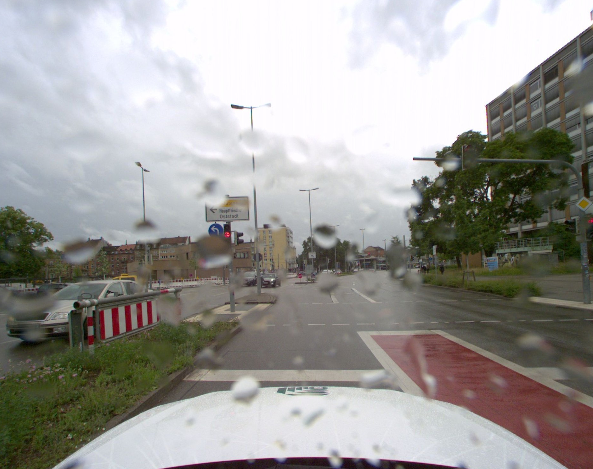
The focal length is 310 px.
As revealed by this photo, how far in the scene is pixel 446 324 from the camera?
26.9ft

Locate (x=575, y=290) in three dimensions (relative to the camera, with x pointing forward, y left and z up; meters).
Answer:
(14.79, -13.64, -2.70)

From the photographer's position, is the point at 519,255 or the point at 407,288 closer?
the point at 407,288

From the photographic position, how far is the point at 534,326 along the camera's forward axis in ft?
24.4

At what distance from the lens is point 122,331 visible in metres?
5.76

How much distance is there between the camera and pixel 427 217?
48388 millimetres

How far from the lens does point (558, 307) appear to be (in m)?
10.7

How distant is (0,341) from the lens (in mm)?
7378

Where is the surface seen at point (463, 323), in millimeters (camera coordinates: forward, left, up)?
(8248, -4585, -2431)

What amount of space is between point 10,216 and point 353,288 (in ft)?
286

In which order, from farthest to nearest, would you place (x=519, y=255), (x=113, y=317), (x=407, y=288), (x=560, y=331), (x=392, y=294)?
(x=519, y=255), (x=407, y=288), (x=392, y=294), (x=560, y=331), (x=113, y=317)

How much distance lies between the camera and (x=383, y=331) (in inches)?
290

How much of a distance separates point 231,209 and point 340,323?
6.32 m

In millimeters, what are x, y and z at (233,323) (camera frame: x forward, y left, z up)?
(8543, 1777, -2481)

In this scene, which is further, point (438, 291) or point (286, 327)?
point (438, 291)

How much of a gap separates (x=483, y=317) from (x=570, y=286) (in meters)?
11.7

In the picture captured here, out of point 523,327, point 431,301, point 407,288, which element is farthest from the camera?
point 407,288

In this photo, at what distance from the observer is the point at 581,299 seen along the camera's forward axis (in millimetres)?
12166

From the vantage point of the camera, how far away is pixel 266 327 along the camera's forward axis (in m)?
8.35

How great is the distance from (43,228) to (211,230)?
292ft

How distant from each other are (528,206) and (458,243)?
88.6 feet

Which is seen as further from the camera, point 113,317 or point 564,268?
point 564,268

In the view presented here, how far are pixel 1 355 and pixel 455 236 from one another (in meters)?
22.4
